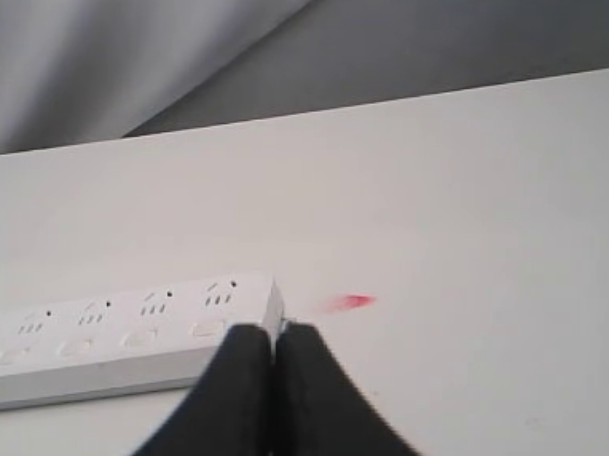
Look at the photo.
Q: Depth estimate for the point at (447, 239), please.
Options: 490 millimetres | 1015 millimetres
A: 490 millimetres
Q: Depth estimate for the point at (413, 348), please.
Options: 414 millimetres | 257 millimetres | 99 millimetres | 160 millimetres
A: 414 millimetres
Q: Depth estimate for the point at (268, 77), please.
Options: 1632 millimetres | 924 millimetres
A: 924 millimetres
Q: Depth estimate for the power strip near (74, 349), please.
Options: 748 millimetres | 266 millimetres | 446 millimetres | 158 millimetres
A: 446 millimetres
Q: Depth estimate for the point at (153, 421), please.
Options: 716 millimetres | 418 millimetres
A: 418 millimetres
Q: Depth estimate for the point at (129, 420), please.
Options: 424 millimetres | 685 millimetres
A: 424 millimetres
